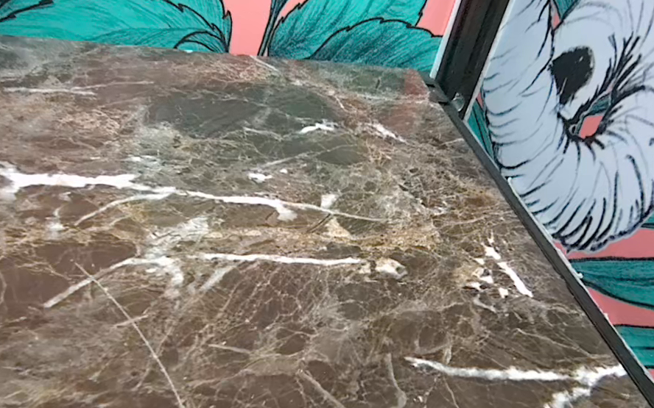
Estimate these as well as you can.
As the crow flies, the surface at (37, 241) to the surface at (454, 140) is 275 mm.
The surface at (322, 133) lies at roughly 348 mm from the camera.
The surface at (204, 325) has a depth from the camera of 214 mm.
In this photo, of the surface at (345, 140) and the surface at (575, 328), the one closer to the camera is the surface at (575, 328).
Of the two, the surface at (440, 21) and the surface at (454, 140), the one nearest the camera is the surface at (454, 140).
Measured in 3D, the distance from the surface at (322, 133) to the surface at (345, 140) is 16 mm.
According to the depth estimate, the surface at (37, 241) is 232 mm from the camera.
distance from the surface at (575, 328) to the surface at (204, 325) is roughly 191 mm
